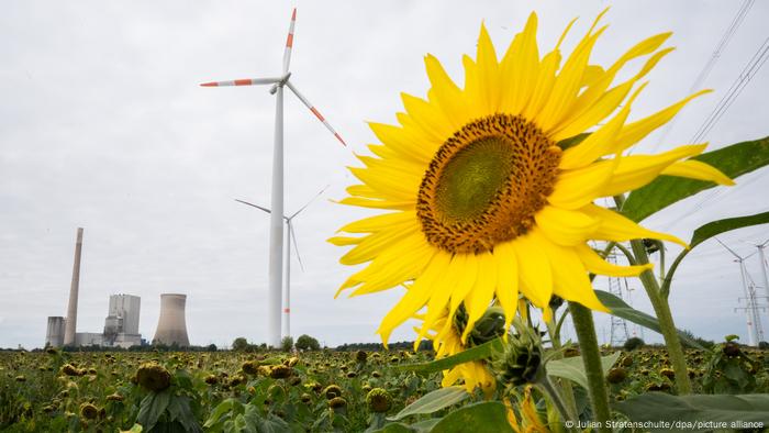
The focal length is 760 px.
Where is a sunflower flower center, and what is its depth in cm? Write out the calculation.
Position in the image: (487, 184)
Endpoints: (428, 241), (541, 131)
Size in the image = √((541 − 428)² + (241 − 131)²) = 158 px
Physical size ≈ 9.6 cm
Distance from the camera = focal length × physical size ÷ size in the image = 760 × 9.6 ÷ 158 = 46.2 cm
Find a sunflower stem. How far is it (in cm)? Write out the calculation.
Position in the image: (660, 311)
Endpoints: (621, 195), (689, 392)
Size in the image = √((689 − 621)² + (392 − 195)²) = 208 px
Physical size ≈ 13.6 cm
Distance from the camera = focal length × physical size ÷ size in the image = 760 × 13.6 ÷ 208 = 49.7 cm
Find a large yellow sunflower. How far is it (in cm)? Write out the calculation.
Position in the image: (508, 181)
Endpoints: (340, 290), (669, 50)
Size in the image = √((669 − 340)² + (290 − 50)²) = 407 px
Physical size ≈ 23.9 cm
Distance from the camera = focal length × physical size ÷ size in the image = 760 × 23.9 ÷ 407 = 44.6 cm
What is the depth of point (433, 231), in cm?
48.6
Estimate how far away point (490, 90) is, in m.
0.467
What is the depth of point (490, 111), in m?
0.478
